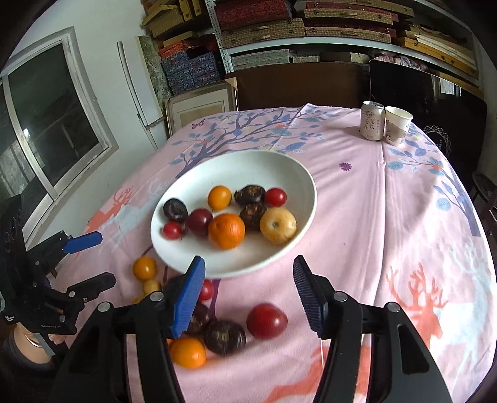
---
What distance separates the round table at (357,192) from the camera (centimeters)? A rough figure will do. 27 cm from the camera.
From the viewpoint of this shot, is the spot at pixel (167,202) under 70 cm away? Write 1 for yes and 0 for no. 1
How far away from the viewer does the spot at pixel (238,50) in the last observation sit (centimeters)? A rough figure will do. That's 92 cm.
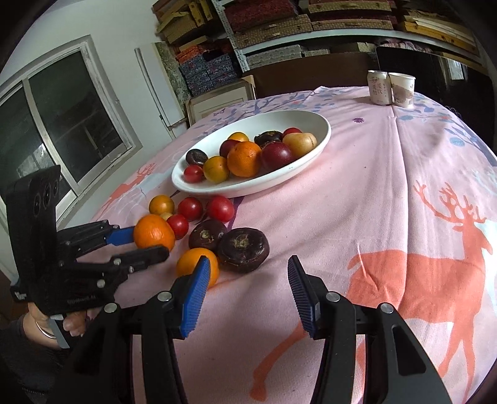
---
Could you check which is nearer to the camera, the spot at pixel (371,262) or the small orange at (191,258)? The spot at pixel (371,262).
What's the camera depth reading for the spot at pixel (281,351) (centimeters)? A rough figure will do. Close to 9 cm.
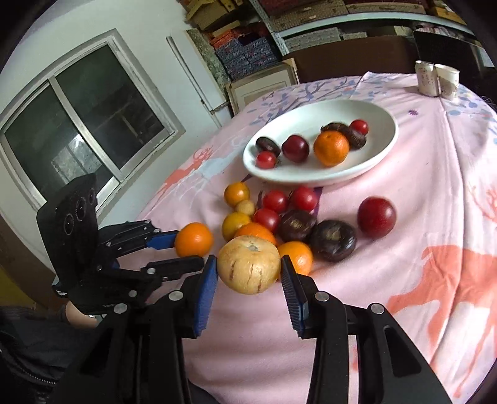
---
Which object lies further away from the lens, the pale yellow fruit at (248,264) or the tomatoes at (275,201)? the tomatoes
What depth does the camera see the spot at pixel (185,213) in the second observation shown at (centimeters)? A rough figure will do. Somewhere near 22 cm.
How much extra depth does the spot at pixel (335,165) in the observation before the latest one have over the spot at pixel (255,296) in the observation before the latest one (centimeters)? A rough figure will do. 9 cm, approximately.
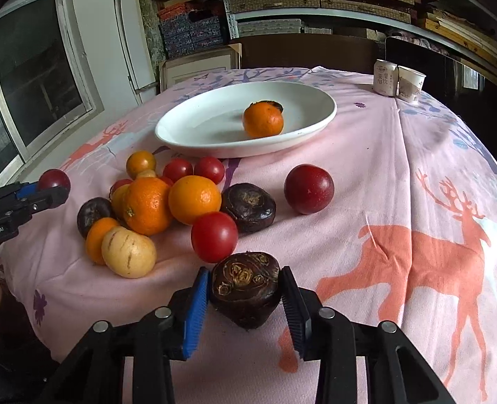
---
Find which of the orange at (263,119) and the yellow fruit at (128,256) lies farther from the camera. The orange is farther.
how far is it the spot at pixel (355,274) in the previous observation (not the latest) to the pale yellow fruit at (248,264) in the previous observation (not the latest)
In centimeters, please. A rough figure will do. Straight line: 10 cm.
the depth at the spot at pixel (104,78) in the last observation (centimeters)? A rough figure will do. Close to 100 cm.
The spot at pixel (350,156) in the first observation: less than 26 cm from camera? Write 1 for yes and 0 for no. 0
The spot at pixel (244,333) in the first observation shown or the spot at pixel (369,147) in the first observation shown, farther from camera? The spot at pixel (369,147) in the first observation shown is more distant.
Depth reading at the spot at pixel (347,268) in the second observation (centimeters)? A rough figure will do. Roughly 12 cm from the viewpoint.
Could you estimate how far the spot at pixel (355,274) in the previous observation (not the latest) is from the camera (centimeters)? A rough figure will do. Its depth is about 14 cm.
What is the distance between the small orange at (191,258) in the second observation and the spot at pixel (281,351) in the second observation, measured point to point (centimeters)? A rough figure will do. Somewhere around 10 cm.
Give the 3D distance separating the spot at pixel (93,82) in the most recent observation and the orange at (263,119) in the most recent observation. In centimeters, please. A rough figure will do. About 140 cm apart.
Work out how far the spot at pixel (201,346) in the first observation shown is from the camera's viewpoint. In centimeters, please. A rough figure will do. About 15 cm.
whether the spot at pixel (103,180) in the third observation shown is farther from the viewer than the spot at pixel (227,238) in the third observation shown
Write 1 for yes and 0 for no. 1
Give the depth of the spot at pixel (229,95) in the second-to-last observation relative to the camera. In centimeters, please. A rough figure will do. Depth: 143 cm.
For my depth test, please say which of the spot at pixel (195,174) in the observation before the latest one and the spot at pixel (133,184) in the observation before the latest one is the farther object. The spot at pixel (133,184) in the observation before the latest one, I'd say.
